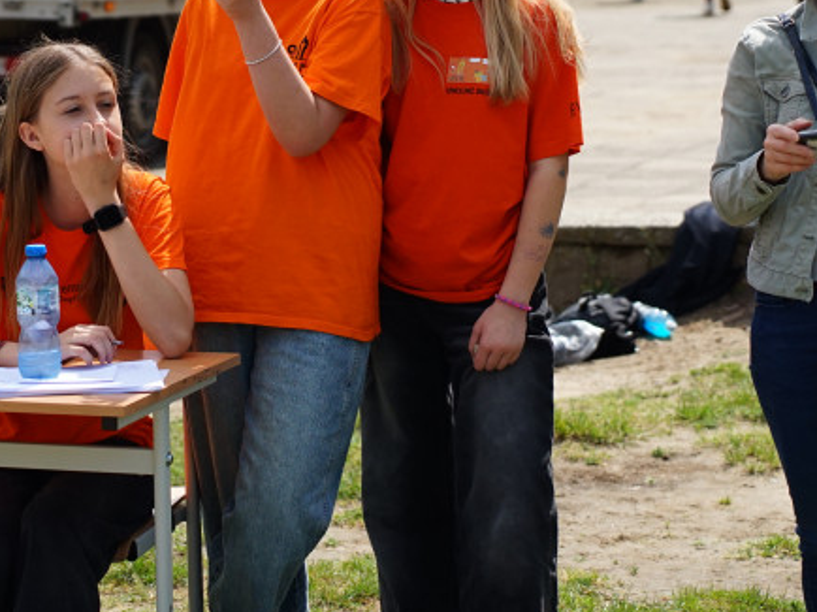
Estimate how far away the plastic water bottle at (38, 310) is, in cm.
405.1
